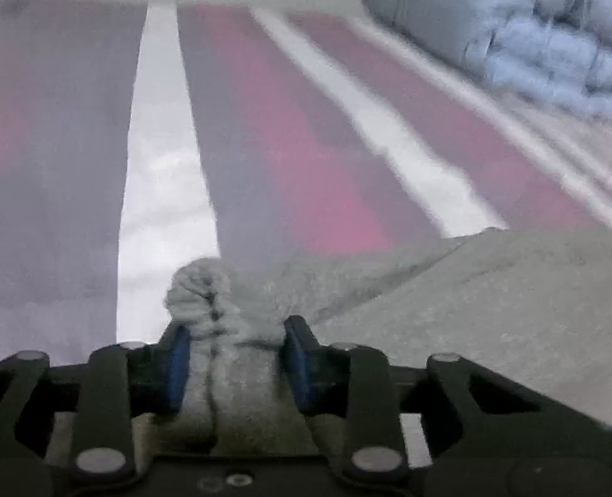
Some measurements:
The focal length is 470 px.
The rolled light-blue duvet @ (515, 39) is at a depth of 0.615m.
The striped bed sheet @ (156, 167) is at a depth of 0.293m.
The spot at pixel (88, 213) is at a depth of 0.239m.
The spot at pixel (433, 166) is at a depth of 0.373m.
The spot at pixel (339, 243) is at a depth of 0.267m.
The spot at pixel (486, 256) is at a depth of 0.237m.
